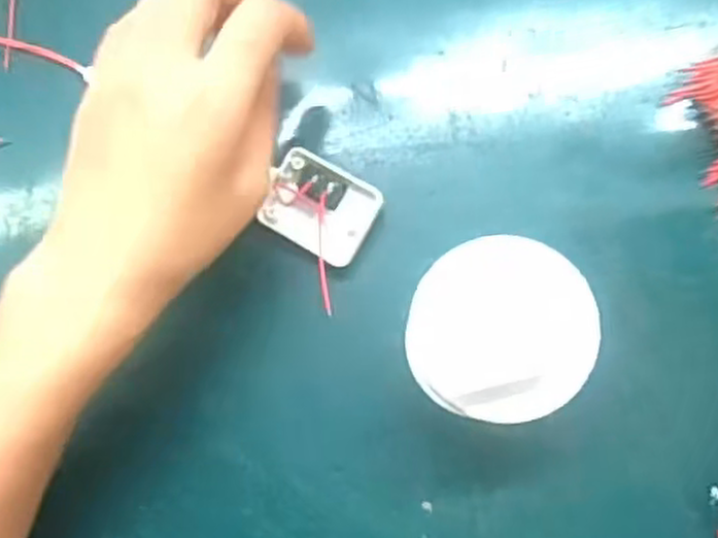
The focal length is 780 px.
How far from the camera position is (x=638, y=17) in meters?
0.37

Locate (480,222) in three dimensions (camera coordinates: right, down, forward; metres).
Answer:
(0.055, -0.021, 0.356)

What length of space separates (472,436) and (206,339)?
0.12 metres

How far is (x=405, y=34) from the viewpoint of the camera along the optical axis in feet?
1.21

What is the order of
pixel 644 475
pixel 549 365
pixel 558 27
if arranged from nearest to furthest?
pixel 549 365
pixel 644 475
pixel 558 27

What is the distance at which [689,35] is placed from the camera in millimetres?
368

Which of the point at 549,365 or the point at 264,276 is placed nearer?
the point at 549,365

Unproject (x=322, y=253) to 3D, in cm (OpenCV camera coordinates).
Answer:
(-1.6, -0.7, 34.1)

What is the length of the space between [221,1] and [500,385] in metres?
0.17

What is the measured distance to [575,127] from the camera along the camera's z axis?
14.17 inches

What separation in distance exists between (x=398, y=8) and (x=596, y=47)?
3.65 inches

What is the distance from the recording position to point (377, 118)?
14.32 inches

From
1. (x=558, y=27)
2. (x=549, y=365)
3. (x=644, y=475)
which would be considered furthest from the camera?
(x=558, y=27)

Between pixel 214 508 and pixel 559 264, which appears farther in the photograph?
pixel 214 508

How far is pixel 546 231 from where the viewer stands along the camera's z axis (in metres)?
0.35

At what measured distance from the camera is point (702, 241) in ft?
1.16

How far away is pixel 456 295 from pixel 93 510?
0.19 meters

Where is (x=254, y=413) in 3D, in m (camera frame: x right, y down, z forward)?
(-0.046, 0.065, 0.343)

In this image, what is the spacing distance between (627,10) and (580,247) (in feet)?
0.37

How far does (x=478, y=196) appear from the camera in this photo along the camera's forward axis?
1.172 feet

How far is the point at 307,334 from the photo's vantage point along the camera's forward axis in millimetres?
345
